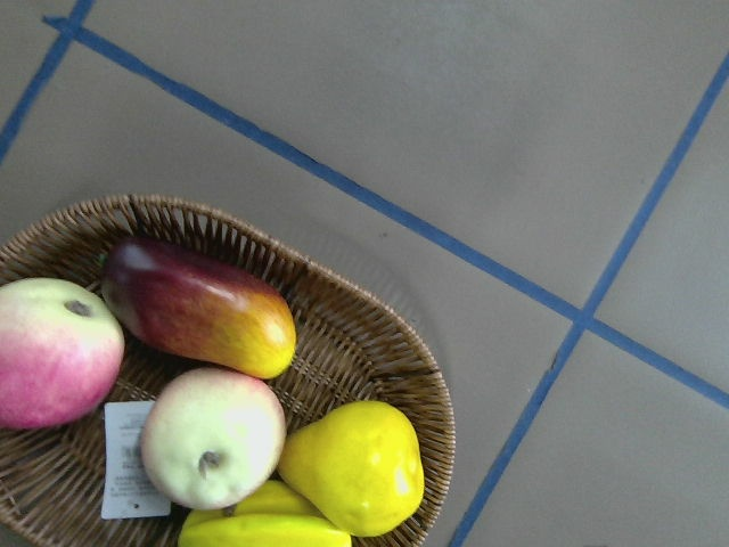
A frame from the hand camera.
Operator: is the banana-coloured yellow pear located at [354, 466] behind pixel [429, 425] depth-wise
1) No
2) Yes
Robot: 1
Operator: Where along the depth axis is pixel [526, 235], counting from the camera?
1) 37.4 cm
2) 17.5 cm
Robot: 1
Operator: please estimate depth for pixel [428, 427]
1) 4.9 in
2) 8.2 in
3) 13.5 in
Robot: 3
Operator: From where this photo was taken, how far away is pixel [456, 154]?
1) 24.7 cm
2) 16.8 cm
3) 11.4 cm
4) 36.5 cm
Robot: 4
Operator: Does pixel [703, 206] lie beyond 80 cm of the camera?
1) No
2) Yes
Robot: 1
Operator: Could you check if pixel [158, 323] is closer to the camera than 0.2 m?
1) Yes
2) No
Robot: 2
